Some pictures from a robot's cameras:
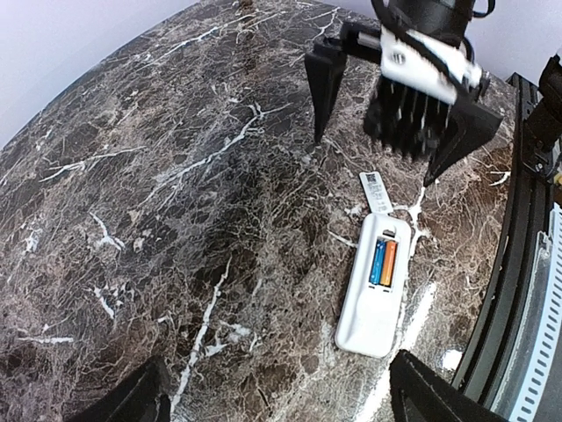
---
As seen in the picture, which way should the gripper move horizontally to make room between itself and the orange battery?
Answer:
left
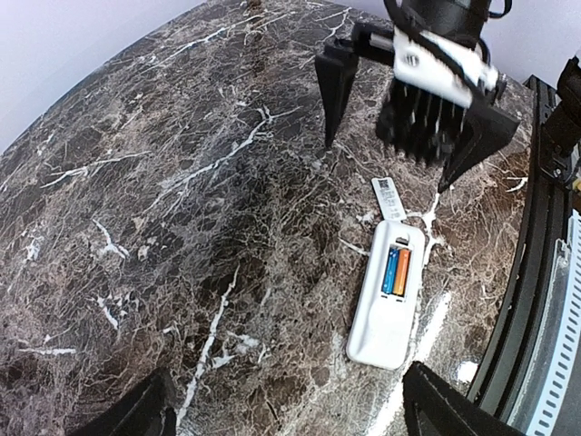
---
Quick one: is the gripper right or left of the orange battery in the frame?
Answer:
left
